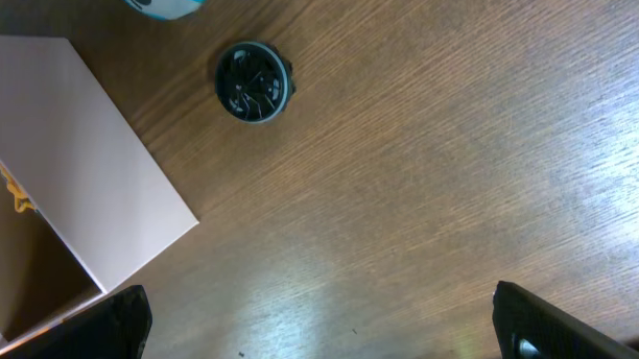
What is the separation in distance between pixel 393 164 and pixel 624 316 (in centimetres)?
19.1

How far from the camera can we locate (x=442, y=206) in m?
0.243

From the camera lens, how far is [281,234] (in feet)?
0.943

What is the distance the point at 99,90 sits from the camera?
0.930 ft

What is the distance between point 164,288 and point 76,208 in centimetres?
15.9

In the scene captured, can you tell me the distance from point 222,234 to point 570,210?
265 millimetres

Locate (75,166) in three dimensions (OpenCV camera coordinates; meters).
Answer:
(-0.174, -0.009, 0.236)

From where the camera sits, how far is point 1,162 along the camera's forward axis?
0.199 m

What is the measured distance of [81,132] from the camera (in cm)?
25.3

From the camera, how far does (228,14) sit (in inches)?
9.22

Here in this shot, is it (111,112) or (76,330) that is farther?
(111,112)

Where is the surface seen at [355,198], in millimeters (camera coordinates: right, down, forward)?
(27, 15, 258)

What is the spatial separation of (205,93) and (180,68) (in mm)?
27

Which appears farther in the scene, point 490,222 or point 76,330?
point 490,222

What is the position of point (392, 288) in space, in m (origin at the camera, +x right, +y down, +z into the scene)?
(0.059, 0.089, 0.278)

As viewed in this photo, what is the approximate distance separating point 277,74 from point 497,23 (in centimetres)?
13.4

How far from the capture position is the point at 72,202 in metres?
0.223

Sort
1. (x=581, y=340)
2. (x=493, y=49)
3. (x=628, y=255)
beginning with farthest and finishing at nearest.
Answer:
(x=628, y=255), (x=493, y=49), (x=581, y=340)

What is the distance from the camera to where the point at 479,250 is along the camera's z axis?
248mm

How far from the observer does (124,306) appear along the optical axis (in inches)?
3.32

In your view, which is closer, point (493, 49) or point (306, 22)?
point (493, 49)

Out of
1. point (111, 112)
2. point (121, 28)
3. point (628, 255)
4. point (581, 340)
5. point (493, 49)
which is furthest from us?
point (111, 112)

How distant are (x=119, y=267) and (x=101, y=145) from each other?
9.9 cm
